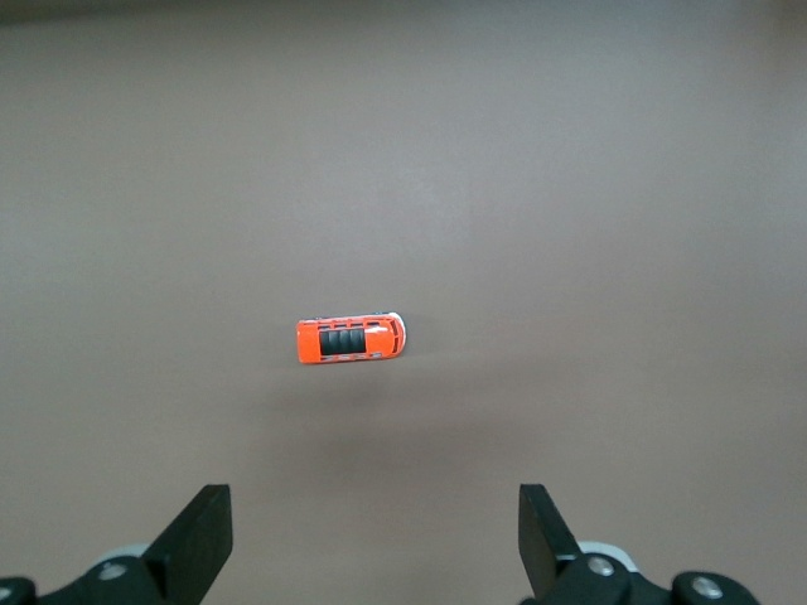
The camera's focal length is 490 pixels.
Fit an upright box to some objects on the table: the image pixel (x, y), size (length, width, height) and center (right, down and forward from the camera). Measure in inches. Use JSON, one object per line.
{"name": "orange toy van", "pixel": [376, 335], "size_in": [4.7, 2.0, 1.7], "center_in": [-2.3, 1.5, 22.1]}

